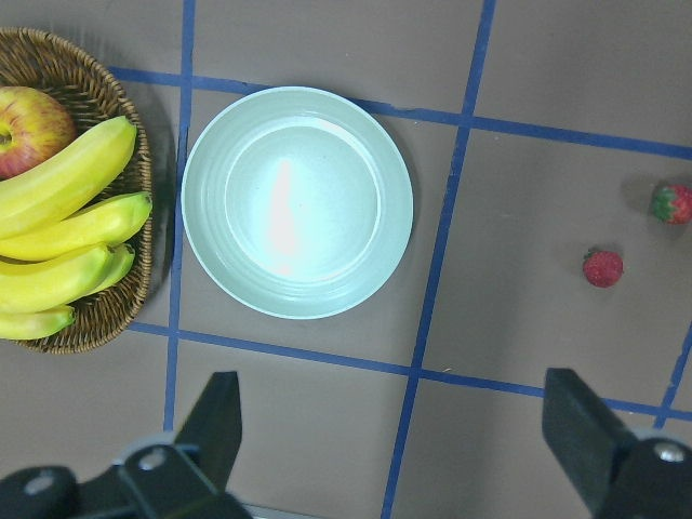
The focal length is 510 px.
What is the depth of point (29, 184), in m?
0.378
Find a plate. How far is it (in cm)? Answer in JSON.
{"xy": [298, 197], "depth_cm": 44.3}
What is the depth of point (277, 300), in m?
0.457
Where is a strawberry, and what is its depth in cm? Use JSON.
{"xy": [601, 267], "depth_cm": 42.2}
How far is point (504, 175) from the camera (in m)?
0.431
